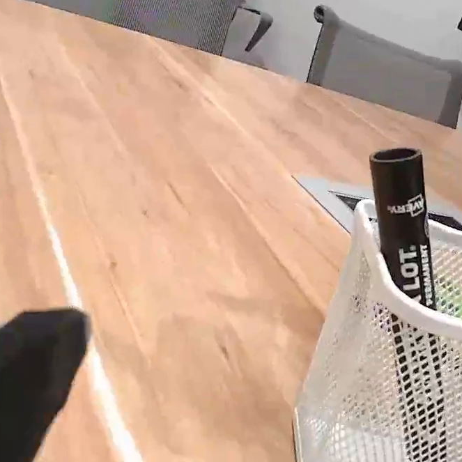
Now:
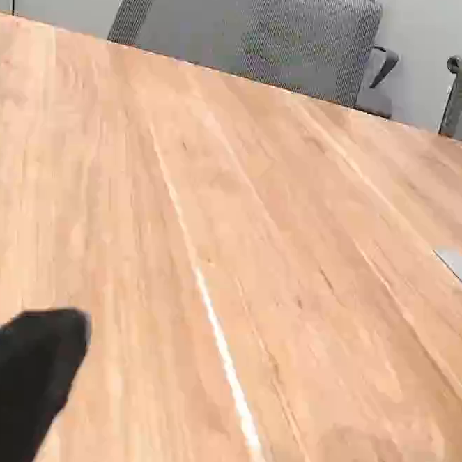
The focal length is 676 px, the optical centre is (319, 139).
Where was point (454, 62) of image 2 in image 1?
[321, 11]
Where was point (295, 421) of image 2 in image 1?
[131, 311]
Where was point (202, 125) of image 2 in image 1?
[53, 59]
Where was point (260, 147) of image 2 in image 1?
[116, 81]
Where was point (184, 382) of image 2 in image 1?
[12, 275]
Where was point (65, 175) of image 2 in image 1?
out of view
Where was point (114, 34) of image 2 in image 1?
out of view
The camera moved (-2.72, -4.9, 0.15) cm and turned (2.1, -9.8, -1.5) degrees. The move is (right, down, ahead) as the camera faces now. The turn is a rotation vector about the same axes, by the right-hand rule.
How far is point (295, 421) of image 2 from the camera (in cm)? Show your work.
In image 1: (131, 311)
Lens distortion: small
Corrected for the turn = (131, 311) rotated by (-2.1, 9.8, 1.5) degrees = (245, 328)
Parallax in y = 328 - 421 = -93 px
Pixels from centre = 328 - 139 = 189 px
Depth = (focal length · move down - pixels from centre · move ahead) / parallax = (676 · (-4.9) - 189 · 0.15) / (-93) = (-3312.4 - 28.35) / (-93) = -3340.75 / (-93) = 35.9 cm
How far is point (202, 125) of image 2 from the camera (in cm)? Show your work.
In image 1: (53, 59)
Lens distortion: too large to triangulate
Estimated depth ≈ 74.5 cm
